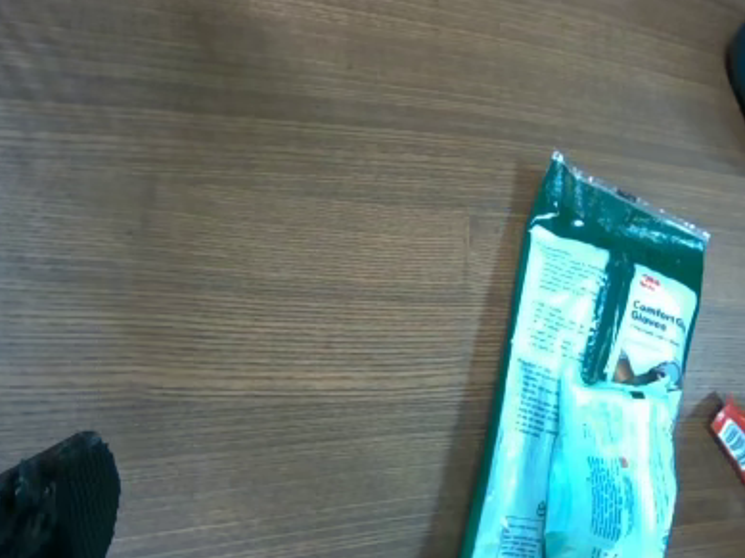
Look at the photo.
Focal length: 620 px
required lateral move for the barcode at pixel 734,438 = right
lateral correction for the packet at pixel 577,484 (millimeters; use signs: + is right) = +69
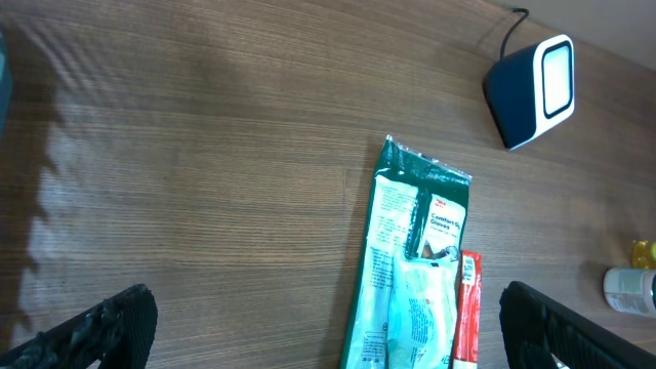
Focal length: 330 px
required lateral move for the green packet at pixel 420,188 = right
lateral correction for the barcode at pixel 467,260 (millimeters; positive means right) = +164
